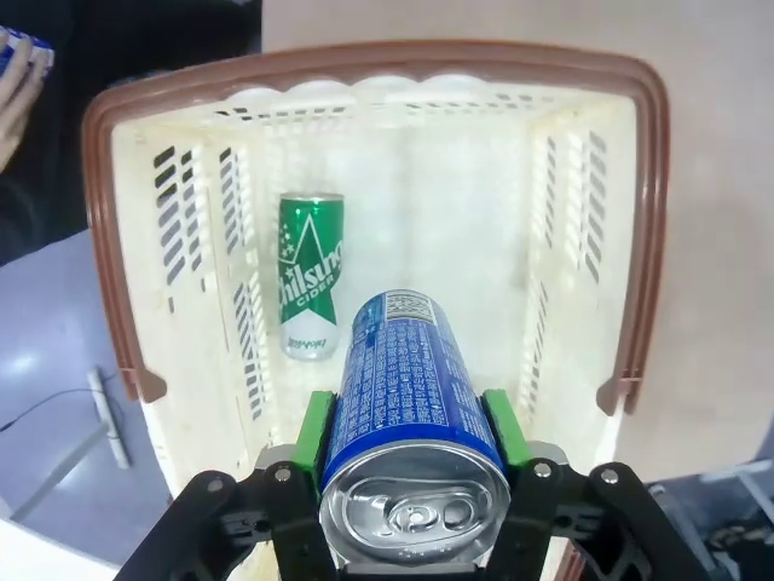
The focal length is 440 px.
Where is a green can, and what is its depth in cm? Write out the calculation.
Location: (311, 276)
Endpoints: (311, 195), (311, 360)
Apparent size = 360 - 195 = 165 px
Actual size: about 13.1 cm
Distance = focal length * actual size / apparent size = 440 * 13.1 / 165 = 34.9 cm
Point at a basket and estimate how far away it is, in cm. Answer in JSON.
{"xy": [364, 67], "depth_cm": 14.3}
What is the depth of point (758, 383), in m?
0.38
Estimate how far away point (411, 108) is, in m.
0.25
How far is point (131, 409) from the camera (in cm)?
153.5
